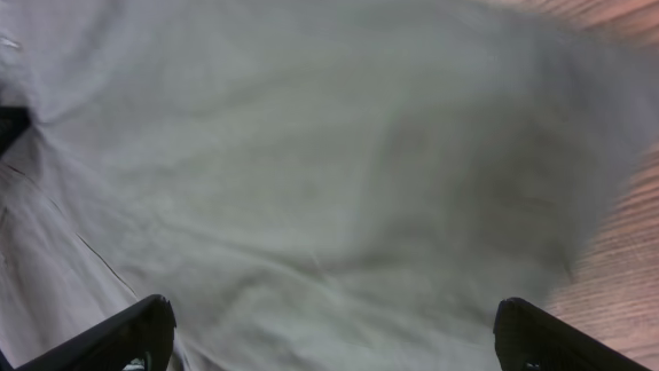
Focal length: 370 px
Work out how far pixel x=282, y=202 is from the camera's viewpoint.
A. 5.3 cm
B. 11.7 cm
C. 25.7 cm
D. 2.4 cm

C

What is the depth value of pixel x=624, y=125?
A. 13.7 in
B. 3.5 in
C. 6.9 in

C

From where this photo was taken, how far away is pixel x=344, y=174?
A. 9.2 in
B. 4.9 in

A

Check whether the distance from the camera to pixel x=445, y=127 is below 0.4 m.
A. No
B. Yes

B

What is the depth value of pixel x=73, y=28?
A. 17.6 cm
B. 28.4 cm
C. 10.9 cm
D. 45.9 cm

B

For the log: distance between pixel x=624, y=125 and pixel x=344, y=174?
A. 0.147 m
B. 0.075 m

A

